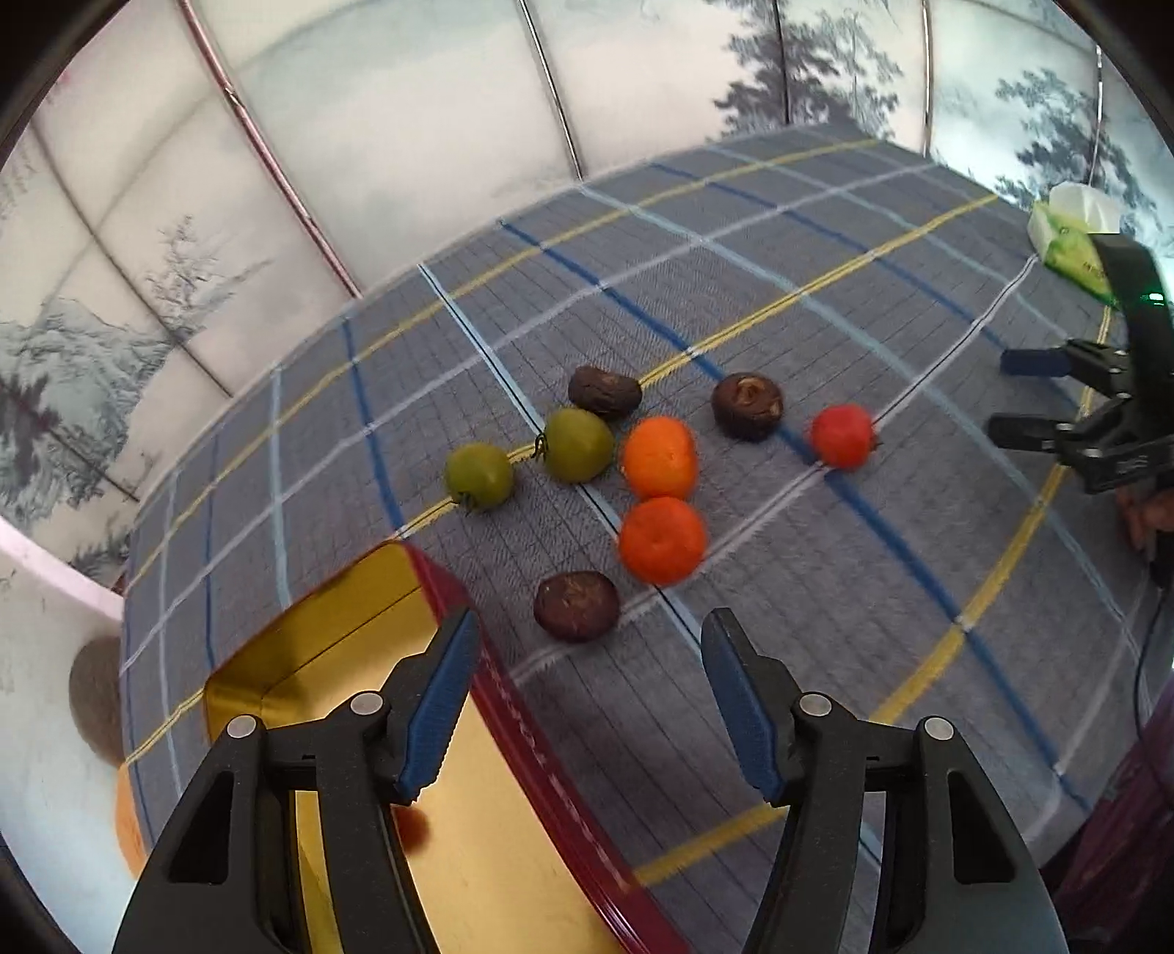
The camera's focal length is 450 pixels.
Prompt: If the photo were flipped upside down, which of the dark brown fruit at [577, 607] or the red fruit at [841, 428] would end up nearer the bottom edge?
Response: the red fruit

Prompt: If this photo were flipped vertically, top to bottom, would the red fruit at [841, 428] be on the right or left side of the dark brown fruit at [577, 607]?
Response: right

Prompt: To move the red fruit at [841, 428] onto the spot of the dark brown fruit at [577, 607] by the shortest path, which way does it go in the image, right or left?
Response: left

